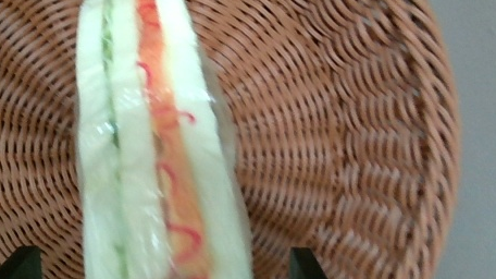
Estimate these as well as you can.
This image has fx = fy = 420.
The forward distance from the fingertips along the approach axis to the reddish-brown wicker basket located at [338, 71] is 6.8 centimeters.
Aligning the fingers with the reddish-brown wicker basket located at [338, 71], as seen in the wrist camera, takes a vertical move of 6.7 centimeters up.
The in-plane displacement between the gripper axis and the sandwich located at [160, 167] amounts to 0.0 centimeters to the left and 4.2 centimeters up.
